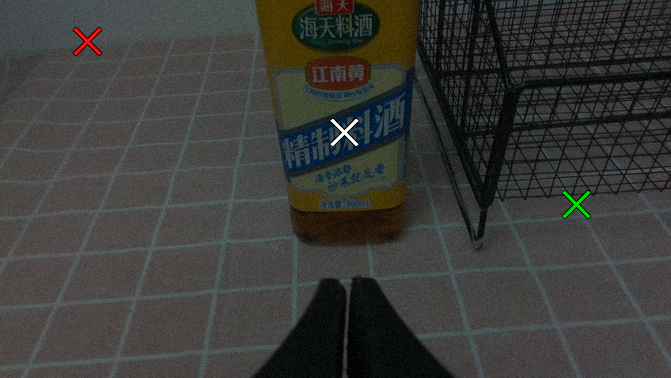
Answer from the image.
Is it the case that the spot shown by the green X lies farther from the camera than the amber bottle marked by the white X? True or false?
true

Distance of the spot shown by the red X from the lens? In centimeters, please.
52.7 cm

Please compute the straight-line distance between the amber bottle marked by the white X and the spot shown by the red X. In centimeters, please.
41.8 cm

